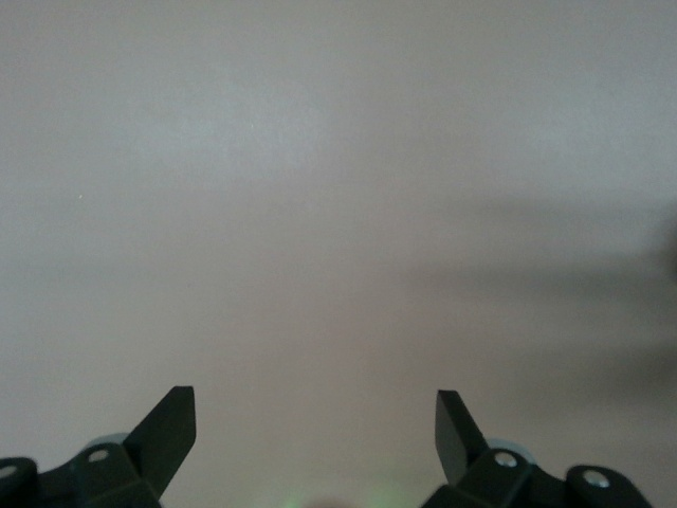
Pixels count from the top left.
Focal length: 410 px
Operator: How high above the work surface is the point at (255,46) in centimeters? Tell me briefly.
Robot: Its height is 0.0 centimeters.
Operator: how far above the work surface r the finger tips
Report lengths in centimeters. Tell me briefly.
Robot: The drop is 43.7 centimeters.
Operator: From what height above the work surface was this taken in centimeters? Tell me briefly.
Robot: The camera is at 58.4 centimeters.
